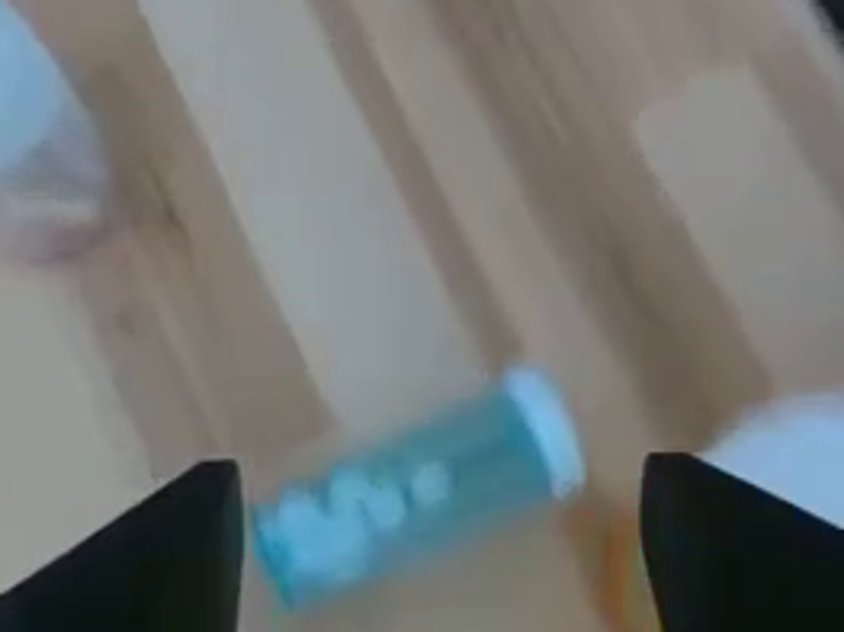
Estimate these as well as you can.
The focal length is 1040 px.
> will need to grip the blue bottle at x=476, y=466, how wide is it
Just about 22 millimetres.
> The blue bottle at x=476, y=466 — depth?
Approximately 193 millimetres.
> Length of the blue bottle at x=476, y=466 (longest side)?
Best guess, 63 millimetres.
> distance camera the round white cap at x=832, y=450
Around 146 millimetres.
